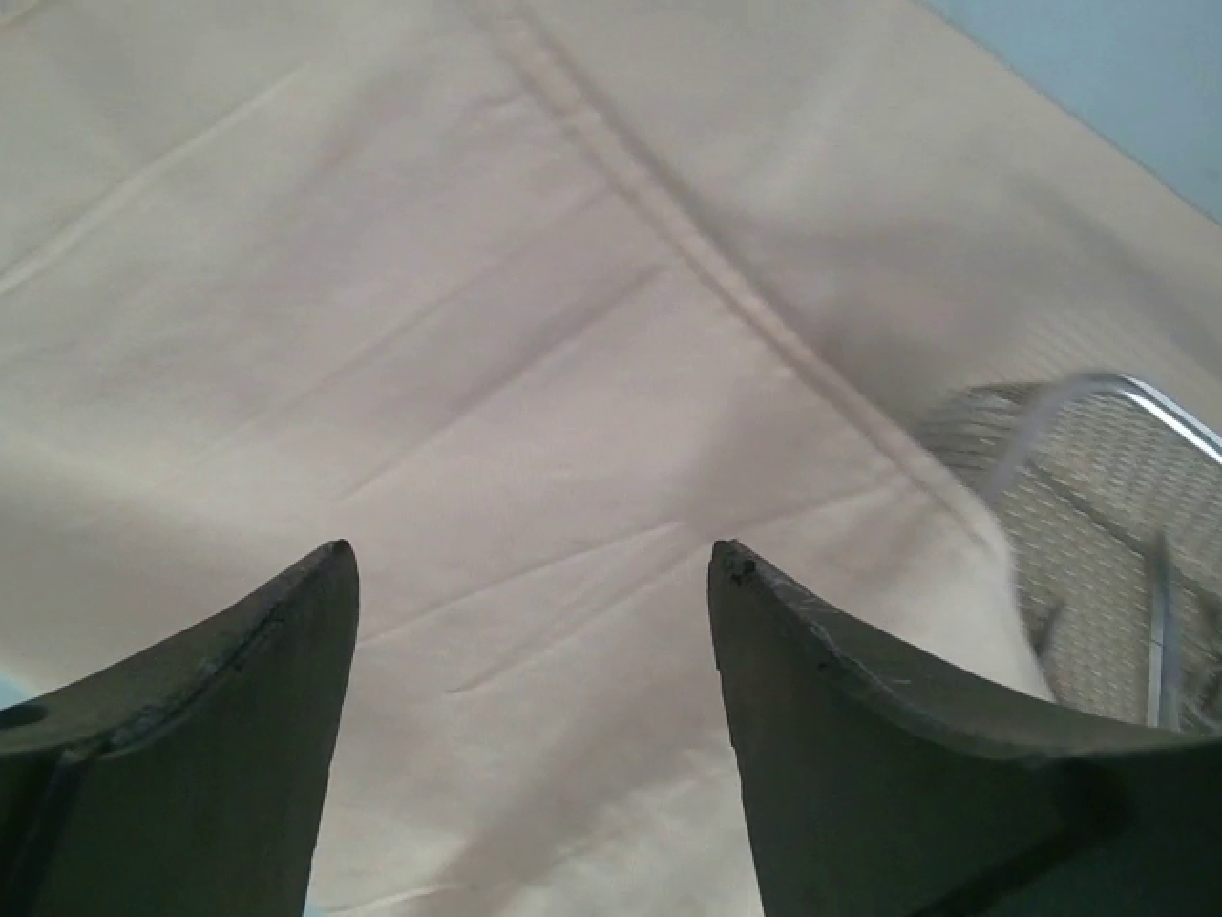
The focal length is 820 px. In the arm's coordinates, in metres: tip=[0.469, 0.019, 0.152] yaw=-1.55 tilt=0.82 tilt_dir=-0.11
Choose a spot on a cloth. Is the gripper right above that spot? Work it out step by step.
Cloth: at (230, 281)
Spot straight below the gripper: (482, 485)
Error right in the picture ≈ -0.081 m
Error up in the picture ≈ 0.068 m
Picture right, in the arm's axes = (cos(yaw), sin(yaw)) = (cos(-1.55), sin(-1.55)) = (0.021, -1.000)
Picture up, in the arm's axes = (-sin(yaw), cos(yaw)) = (1.000, 0.021)
Move = error right * picture right + error up * picture up = -0.081 * (0.021, -1.000) + 0.068 * (1.000, 0.021) = (0.066, 0.082) m
Target = tip + move = (0.469, 0.019) + (0.066, 0.082) = (0.535, 0.101) m
Length of the move = sqrt(0.066^2 + 0.082^2) = 0.105 m
Lined up (within 0.02 m)? 0.105 >= 0.02, so no
